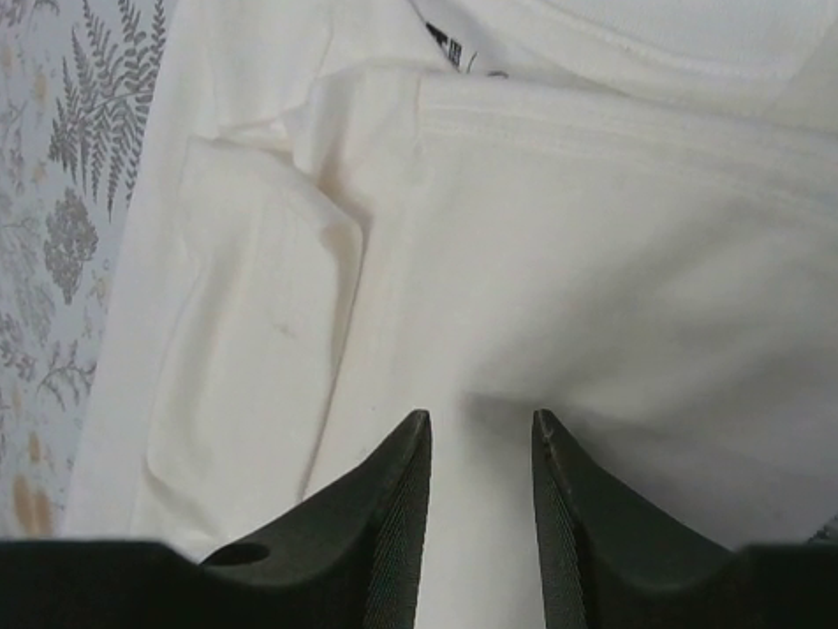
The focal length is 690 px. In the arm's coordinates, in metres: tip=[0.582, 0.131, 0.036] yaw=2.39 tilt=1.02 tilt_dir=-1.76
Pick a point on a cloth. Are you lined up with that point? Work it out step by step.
Cloth: pixel (738, 236)
Where the gripper would land if lowered straight down: (514, 415)
Offset right in the picture ≈ 0.052 m
Offset up in the picture ≈ 0.039 m
Picture right, in the arm's axes = (cos(yaw), sin(yaw)) = (cos(2.39), sin(2.39)) = (-0.731, 0.683)
Picture up, in the arm's axes = (-sin(yaw), cos(yaw)) = (-0.683, -0.731)
Move = offset right · picture right + offset up · picture up = 0.052 · (-0.731, 0.683) + 0.039 · (-0.683, -0.731) = (-0.065, 0.007) m
New position = tip + move = (0.582, 0.131) + (-0.065, 0.007) = (0.517, 0.138) m
Length of the move = √((-0.065)² + 0.007²) = 0.065 m
Lined up (within 0.02 m)? 0.065 ≥ 0.02, so no
